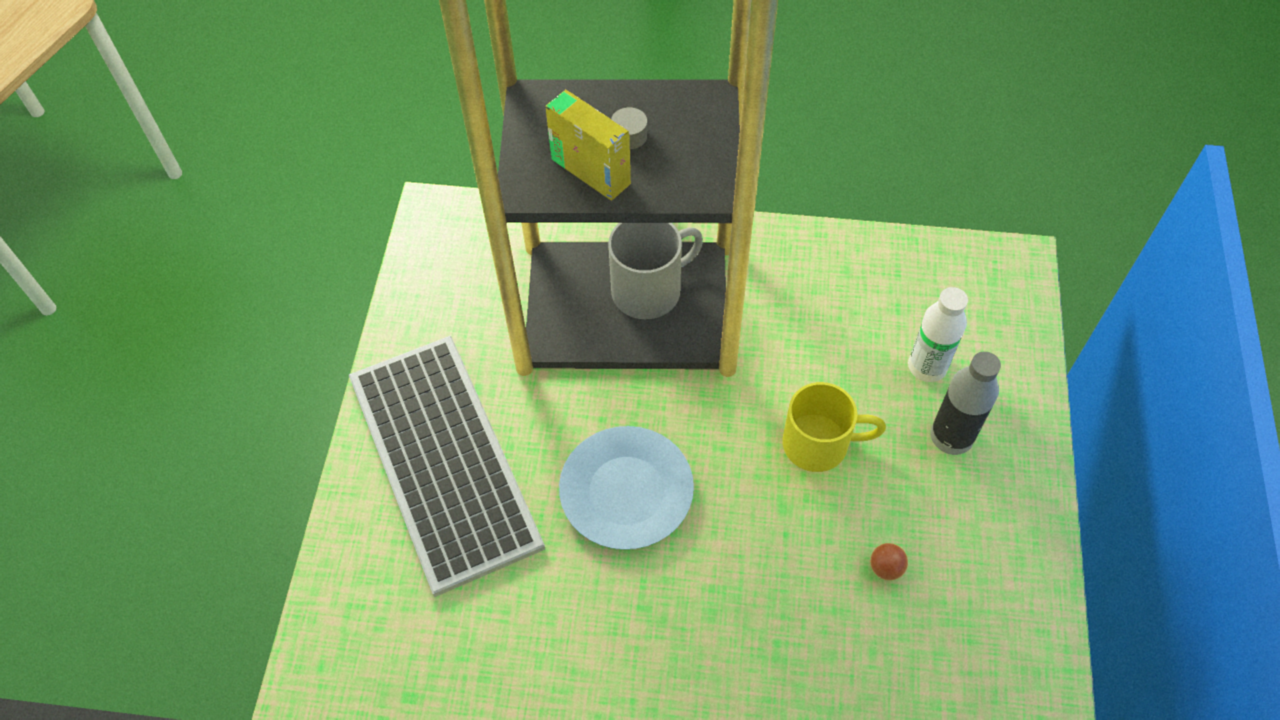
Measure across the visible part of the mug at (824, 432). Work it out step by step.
Actual size ≈ 9.8 cm
Edges: (798, 466), (851, 397)
Apparent size = sqrt((851 - 798)^2 + (466 - 397)^2) = 87 px
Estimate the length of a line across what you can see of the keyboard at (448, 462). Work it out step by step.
Actual size ≈ 12.8 cm
Edges: (391, 485), (498, 443)
Apparent size = sqrt((498 - 391)^2 + (485 - 443)^2) = 115 px
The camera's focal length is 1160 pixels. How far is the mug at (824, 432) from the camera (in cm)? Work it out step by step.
Depth = focal length * actual size / apparent size = 1160 * 9.8 / 87 = 130.7 cm
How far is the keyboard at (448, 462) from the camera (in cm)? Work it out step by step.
Depth = focal length * actual size / apparent size = 1160 * 12.8 / 115 = 129.1 cm
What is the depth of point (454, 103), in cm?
250.2
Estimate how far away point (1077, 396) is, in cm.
172.3
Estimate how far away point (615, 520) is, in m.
1.289
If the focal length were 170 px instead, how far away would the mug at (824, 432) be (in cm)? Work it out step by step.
Depth = focal length * actual size / apparent size = 170 * 9.8 / 87 = 19.1 cm
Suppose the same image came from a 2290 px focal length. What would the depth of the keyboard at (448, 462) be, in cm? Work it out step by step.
Depth = focal length * actual size / apparent size = 2290 * 12.8 / 115 = 254.9 cm
